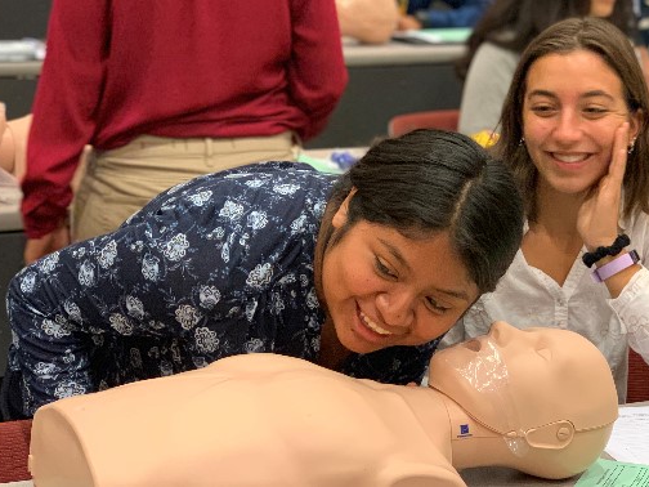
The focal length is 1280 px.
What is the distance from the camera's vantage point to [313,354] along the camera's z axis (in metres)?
1.75

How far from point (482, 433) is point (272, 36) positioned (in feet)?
3.99

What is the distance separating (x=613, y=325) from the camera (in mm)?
2029

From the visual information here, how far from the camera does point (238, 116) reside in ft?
8.17

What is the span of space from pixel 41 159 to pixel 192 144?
11.3 inches

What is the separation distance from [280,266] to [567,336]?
40 centimetres

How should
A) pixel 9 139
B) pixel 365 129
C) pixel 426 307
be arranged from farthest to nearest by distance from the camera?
1. pixel 365 129
2. pixel 9 139
3. pixel 426 307

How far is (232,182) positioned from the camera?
174 cm

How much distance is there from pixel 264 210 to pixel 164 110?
0.79 meters

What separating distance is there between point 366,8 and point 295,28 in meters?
1.70

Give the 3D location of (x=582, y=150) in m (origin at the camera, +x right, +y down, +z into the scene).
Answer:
(0.40, -0.14, 1.97)

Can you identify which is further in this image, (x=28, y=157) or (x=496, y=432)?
(x=28, y=157)

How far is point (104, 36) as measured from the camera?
94.9 inches

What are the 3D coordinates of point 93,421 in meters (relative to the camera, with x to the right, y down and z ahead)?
(-0.22, 0.17, 1.22)

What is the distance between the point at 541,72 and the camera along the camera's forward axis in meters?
1.99

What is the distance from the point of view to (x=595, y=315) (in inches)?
80.4

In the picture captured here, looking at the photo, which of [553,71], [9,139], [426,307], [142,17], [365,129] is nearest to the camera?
[426,307]

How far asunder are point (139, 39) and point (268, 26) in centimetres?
25

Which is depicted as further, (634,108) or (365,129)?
(365,129)

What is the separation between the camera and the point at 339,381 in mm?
1349

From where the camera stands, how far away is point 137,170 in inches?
98.0

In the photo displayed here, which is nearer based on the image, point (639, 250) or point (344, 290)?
point (344, 290)

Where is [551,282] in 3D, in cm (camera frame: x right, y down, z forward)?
(36, 6, 203)
